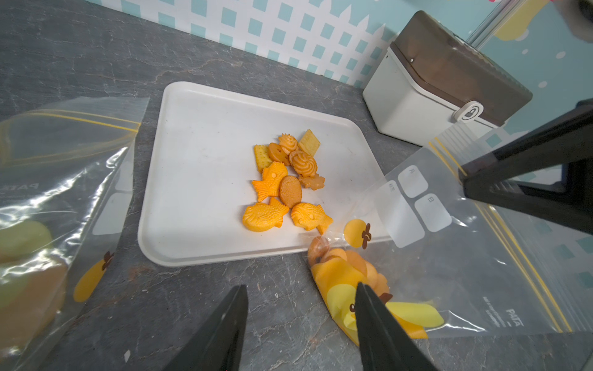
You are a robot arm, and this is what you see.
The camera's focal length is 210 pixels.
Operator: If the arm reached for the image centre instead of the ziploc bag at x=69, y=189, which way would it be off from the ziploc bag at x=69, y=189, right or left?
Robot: right
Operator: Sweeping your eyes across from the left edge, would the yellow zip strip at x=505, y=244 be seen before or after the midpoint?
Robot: after
